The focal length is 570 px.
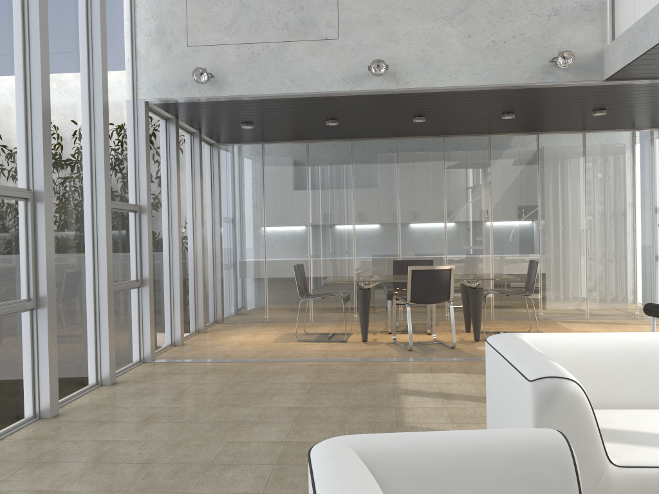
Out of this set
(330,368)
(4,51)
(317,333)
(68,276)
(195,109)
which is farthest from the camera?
(317,333)

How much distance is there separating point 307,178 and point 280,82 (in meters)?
2.86

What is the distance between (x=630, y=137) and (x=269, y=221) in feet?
17.4

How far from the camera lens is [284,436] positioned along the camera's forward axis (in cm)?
358

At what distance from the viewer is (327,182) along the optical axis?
27.8ft

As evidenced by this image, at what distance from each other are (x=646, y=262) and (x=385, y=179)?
388cm

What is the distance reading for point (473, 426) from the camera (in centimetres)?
368

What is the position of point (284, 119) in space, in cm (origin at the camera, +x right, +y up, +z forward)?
(-55, 155, 691)

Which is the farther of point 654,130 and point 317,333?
point 654,130

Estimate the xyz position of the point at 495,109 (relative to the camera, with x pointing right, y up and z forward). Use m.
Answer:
(1.93, 1.60, 6.63)

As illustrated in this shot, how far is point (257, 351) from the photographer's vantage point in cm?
634

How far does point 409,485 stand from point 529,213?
7.40m

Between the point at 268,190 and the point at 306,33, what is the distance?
3.17 m

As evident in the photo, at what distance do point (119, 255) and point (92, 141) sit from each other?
1.12 m

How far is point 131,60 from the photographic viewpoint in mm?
5804

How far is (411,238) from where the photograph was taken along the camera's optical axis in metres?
8.38

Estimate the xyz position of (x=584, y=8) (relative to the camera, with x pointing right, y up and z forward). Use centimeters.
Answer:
(245, 229, 548)

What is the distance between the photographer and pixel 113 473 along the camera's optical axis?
10.0 ft

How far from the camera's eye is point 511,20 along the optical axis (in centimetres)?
553

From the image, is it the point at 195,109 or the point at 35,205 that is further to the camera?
the point at 195,109

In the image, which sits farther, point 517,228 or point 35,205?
point 517,228

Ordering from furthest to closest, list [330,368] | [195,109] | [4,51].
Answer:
[195,109]
[330,368]
[4,51]

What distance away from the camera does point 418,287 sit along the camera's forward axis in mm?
6180
